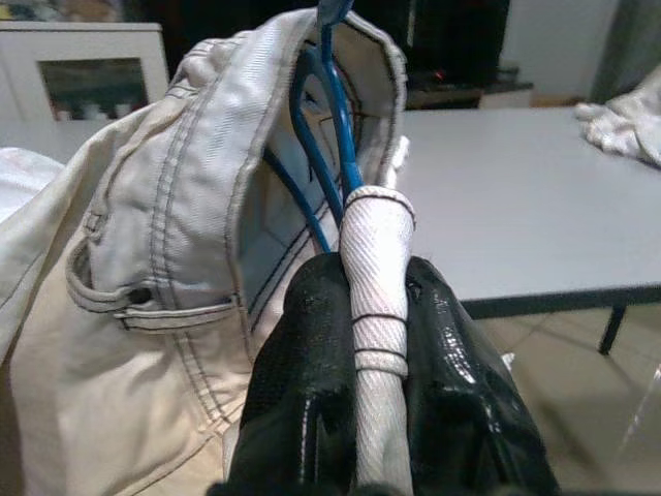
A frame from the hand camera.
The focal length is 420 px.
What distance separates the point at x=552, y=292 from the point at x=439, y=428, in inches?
Estimated: 10.4 inches.

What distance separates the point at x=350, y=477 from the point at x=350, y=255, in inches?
Estimated: 1.4 inches.

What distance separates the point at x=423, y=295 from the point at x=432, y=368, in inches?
Estimated: 0.6 inches.

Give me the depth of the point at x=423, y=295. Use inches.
The depth is 2.9 inches.

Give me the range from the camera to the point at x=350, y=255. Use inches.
Maybe 3.0 inches.

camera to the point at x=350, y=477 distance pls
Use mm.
Roughly 61 millimetres from the viewpoint.

